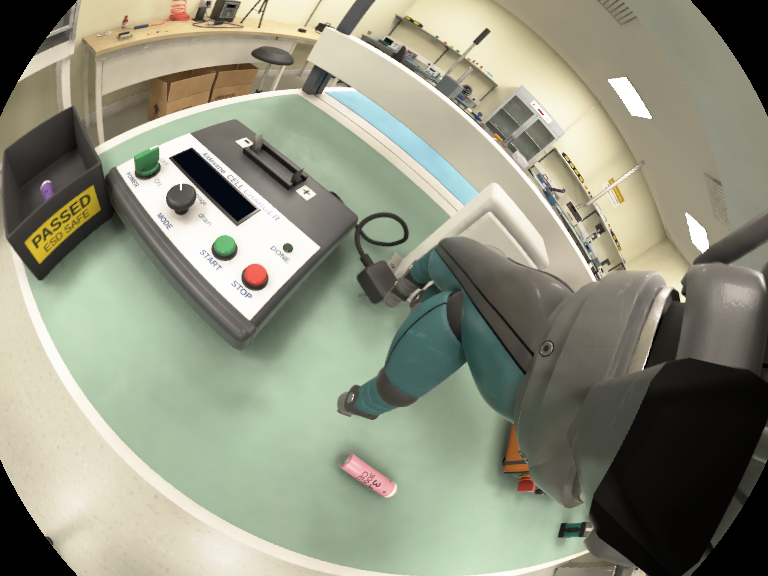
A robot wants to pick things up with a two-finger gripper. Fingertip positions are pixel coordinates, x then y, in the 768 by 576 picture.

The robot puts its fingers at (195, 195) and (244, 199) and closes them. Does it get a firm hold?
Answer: No

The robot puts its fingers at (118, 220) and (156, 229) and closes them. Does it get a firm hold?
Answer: No

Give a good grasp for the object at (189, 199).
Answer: [[155, 211], [206, 204]]

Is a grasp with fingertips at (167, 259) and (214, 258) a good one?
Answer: No

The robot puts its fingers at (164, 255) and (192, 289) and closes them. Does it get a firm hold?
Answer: No

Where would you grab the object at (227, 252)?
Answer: [[201, 247], [247, 251]]

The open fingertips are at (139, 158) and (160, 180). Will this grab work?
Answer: Yes

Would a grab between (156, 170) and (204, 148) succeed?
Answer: No

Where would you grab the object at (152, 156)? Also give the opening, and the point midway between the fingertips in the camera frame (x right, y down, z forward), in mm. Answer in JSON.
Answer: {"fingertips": [[121, 181], [171, 154]], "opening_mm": 63, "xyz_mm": [-228, -117, 147]}

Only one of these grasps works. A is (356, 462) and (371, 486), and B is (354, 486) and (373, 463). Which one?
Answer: B

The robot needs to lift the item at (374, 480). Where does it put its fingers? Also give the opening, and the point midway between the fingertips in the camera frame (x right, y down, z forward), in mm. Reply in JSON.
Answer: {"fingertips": [[354, 491], [376, 460]], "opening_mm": 40, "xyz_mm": [-18, 181, 197]}

